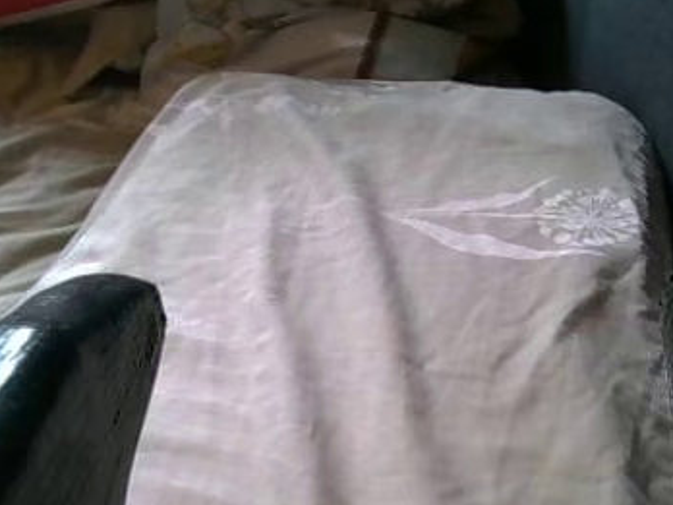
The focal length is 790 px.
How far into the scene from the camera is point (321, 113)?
1.896 feet

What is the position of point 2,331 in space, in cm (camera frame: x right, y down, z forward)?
(-3.1, 0.8, 7.5)

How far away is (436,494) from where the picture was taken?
0.300 m

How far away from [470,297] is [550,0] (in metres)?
0.496

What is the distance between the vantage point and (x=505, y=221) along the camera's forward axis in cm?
45.4

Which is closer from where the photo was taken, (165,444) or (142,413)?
(142,413)

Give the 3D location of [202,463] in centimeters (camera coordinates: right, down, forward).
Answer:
(-5.6, 8.9, 32.5)

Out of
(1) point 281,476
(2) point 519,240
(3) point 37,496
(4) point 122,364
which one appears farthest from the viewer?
(2) point 519,240

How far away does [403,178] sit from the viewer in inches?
19.66

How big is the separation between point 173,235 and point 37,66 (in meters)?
0.490

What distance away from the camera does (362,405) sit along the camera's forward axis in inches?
13.48

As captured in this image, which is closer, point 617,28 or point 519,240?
point 519,240

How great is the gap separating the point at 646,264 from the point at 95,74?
0.595 m

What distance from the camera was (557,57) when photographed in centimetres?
77.3

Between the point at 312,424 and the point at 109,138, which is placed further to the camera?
the point at 109,138

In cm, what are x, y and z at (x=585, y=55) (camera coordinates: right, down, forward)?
(22.7, -17.9, 70.3)

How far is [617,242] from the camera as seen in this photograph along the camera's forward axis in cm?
42.9

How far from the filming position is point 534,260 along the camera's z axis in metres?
0.422

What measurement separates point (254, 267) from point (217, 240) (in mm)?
38

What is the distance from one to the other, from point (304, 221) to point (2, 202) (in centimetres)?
35.5

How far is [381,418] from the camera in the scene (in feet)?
1.099

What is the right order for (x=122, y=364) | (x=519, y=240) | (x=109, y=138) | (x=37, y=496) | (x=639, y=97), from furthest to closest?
(x=109, y=138) > (x=639, y=97) > (x=519, y=240) > (x=122, y=364) > (x=37, y=496)

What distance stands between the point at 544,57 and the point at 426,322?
0.512 metres
